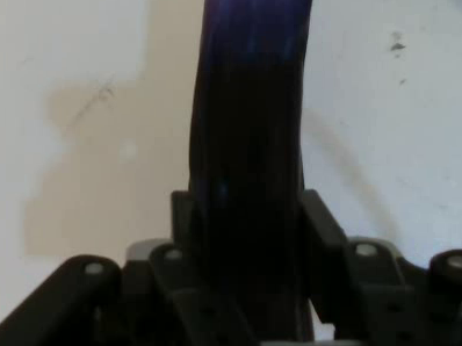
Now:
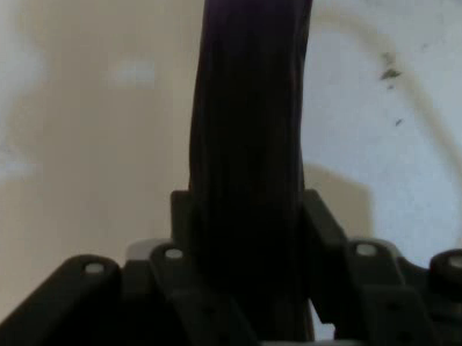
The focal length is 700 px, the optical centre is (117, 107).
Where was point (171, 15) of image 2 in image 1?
hidden
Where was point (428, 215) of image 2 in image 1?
[422, 150]
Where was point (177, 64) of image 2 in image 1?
hidden
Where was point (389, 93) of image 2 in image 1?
[397, 62]
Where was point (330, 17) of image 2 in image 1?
[355, 5]
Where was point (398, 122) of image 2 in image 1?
[402, 82]
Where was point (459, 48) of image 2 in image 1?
[449, 30]
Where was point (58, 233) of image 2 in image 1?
[142, 154]
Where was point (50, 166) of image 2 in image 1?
[139, 105]
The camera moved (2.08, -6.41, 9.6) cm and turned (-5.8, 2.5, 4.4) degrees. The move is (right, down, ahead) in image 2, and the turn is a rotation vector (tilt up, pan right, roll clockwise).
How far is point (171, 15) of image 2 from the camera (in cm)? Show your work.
In image 1: hidden, so can't triangulate
Estimated depth ≈ 27.6 cm
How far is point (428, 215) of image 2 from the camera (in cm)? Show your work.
In image 1: (422, 150)
Lens distortion: small
With the camera's turn undone = (422, 150) rotated by (5.8, -2.5, -4.4) degrees = (386, 57)
Disparity in y = 57 − 215 = -158 px
Pixels from centre = 57 − 107 = -50 px
Depth = (focal length × move down − pixels from centre × move ahead) ÷ disparity = (700 × (-6.41) − (-50) × 9.6) ÷ (-158) = (-4487 − (-480)) ÷ (-158) = -4007 ÷ (-158) = 25.4 cm
